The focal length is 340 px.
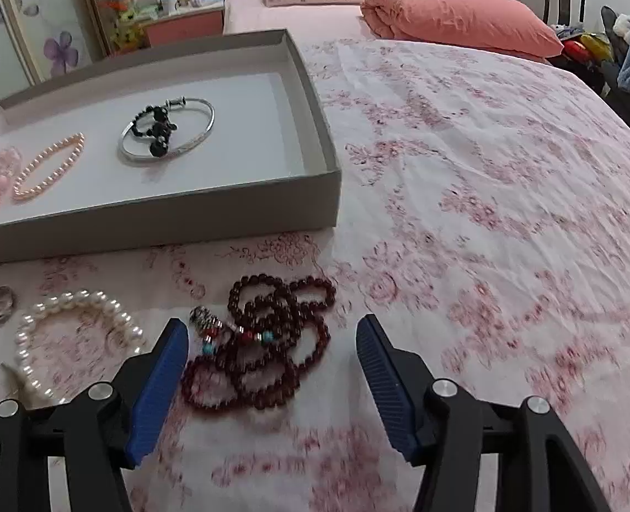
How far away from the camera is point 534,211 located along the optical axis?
0.569ft

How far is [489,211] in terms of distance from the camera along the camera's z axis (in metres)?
0.17

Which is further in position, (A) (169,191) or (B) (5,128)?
(B) (5,128)

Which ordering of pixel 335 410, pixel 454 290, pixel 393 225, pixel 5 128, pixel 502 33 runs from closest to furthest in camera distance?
pixel 335 410 < pixel 454 290 < pixel 393 225 < pixel 5 128 < pixel 502 33

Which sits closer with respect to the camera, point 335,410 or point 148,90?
point 335,410

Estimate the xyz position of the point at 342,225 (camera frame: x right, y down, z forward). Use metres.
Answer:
(0.014, -0.014, 0.164)

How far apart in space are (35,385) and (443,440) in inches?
6.08

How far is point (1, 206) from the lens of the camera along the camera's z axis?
0.17 metres

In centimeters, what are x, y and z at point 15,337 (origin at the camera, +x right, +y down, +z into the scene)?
(-14.7, 4.5, 11.8)

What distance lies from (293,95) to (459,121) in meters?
0.12

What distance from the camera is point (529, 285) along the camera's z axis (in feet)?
0.47

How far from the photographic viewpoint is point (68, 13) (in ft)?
3.74

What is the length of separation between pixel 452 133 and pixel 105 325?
0.24m

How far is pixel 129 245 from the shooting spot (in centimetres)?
14.7

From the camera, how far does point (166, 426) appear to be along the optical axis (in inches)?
4.20

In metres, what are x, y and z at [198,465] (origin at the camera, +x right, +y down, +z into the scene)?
(-0.039, 0.076, 0.099)

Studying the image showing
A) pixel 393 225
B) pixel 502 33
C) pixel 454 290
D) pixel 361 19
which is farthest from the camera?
pixel 361 19

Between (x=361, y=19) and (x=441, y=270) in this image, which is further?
(x=361, y=19)

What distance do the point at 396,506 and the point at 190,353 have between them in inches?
3.88

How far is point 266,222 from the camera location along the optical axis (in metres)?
0.15

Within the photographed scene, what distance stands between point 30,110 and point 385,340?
38.1cm

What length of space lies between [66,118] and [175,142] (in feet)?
0.48

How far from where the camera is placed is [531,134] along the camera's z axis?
222 mm
